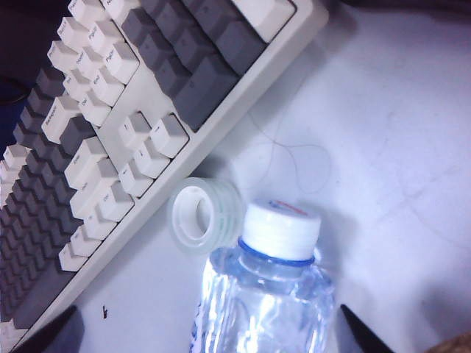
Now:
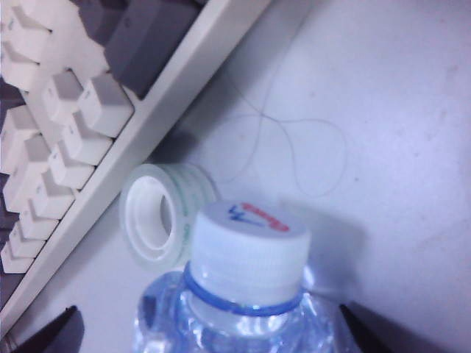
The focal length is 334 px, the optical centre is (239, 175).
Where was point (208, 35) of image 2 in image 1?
[244, 93]
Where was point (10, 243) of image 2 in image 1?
[71, 244]
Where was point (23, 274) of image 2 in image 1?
[76, 272]
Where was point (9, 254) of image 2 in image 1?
[69, 253]
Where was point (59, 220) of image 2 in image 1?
[117, 222]
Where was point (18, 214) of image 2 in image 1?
[82, 220]
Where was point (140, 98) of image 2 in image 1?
[194, 132]
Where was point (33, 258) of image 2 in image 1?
[87, 257]
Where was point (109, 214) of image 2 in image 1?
[150, 221]
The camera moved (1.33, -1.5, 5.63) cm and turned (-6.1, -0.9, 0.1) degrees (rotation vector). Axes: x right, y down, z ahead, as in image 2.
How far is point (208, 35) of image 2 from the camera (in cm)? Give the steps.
Same point in image 1: (244, 93)
Lens distortion: small
Corrected for the turn = (244, 93) rotated by (6.1, 0.9, -0.1) degrees = (249, 54)
Disparity in x = 249 - 208 = 41 px
Pixels from centre = 249 - 239 = 10 px
Depth = (focal length * move right - pixels from centre * move ahead) / disparity = (334 * 1.33 - 10 * 5.63) / 41 = (444.22 - 56.3) / 41 = 387.92 / 41 = 9.5 cm
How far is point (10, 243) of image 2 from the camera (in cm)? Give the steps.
Same point in image 1: (71, 244)
Lens distortion: small
Corrected for the turn = (71, 244) rotated by (6.1, 0.9, -0.1) degrees = (80, 207)
Disparity in x = 80 - 10 = 70 px
Pixels from centre = 80 - 239 = -159 px
Depth = (focal length * move right - pixels from centre * move ahead) / disparity = (334 * 1.33 - (-159) * 5.63) / 70 = (444.22 - (-895.17)) / 70 = 1339.39 / 70 = 19.1 cm
